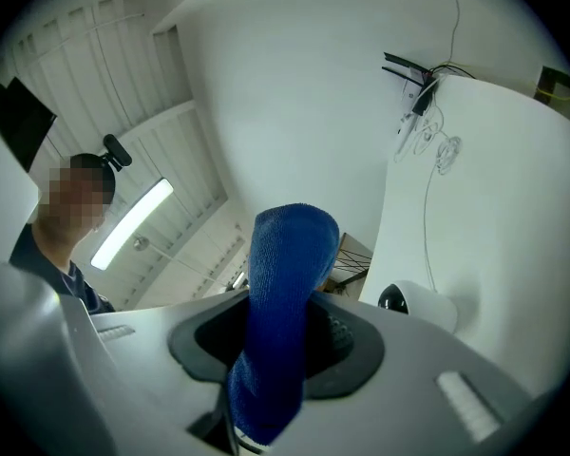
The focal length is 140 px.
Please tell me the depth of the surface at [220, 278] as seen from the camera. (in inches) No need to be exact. I'd estimate 135 in.
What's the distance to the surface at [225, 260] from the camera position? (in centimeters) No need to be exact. Depth: 343 cm.
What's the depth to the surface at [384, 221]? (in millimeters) It's 519 mm away.
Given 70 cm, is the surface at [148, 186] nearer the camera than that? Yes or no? no
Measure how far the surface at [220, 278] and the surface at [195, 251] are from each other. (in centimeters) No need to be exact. About 135 cm, straight-line.
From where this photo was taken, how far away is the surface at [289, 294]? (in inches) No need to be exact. Maybe 3 in.
